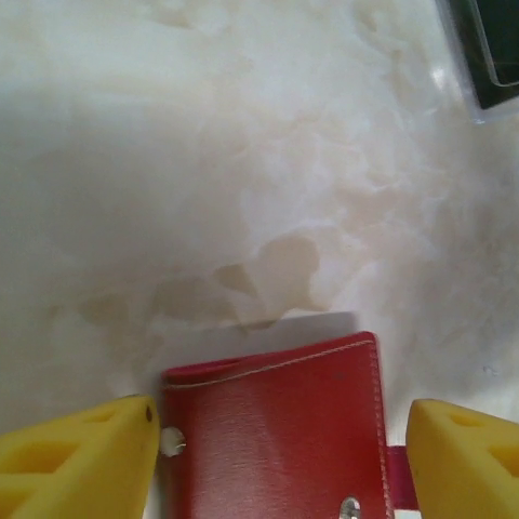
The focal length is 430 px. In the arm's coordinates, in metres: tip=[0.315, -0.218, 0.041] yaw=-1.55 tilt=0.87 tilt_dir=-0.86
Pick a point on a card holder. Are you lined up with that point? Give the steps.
Card holder: at (277, 434)
Spot straight below the gripper: (239, 403)
Offset right in the image ≈ 0.011 m
Offset up in the image ≈ -0.010 m
Image right, in the arm's axes = (cos(yaw), sin(yaw)) = (cos(-1.55), sin(-1.55)) = (0.021, -1.000)
Image up, in the arm's axes = (-sin(yaw), cos(yaw)) = (1.000, 0.021)
Move = offset right * image right + offset up * image up = 0.011 * (0.021, -1.000) + (-0.010) * (1.000, 0.021) = (-0.010, -0.011) m
Target = tip + move = (0.315, -0.218) + (-0.010, -0.011) = (0.305, -0.229) m
Length of the move = sqrt((-0.010)^2 + (-0.011)^2) = 0.015 m
Lined up (within 0.02 m)? 0.015 < 0.02, so yes
